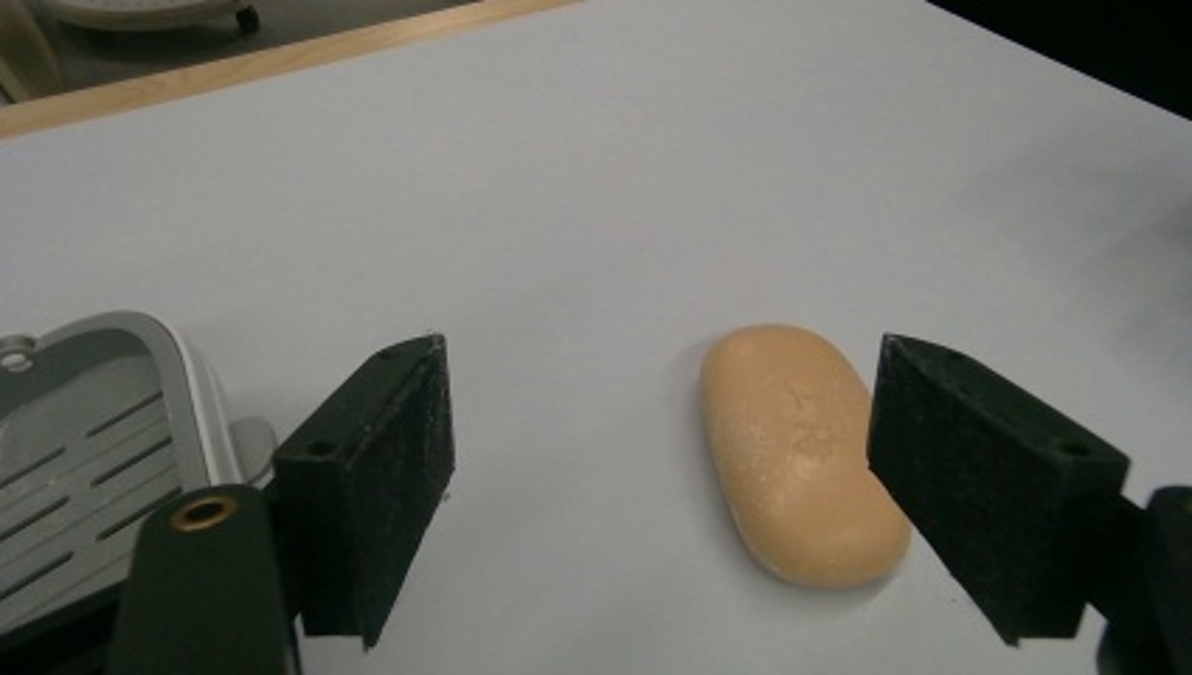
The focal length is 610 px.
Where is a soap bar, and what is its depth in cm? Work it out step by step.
Location: (802, 451)
Opposite edges: (758, 328), (841, 588)
Size in the image = √((841 − 758)² + (588 − 328)²) = 273 px
Actual size ≈ 8.6 cm
Distance from the camera = focal length × actual size / size in the image = 610 × 8.6 / 273 = 19.2 cm
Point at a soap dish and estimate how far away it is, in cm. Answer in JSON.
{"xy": [85, 451], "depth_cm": 16.0}
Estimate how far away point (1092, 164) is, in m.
0.33
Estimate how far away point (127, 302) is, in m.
0.23
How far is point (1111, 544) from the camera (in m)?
0.06
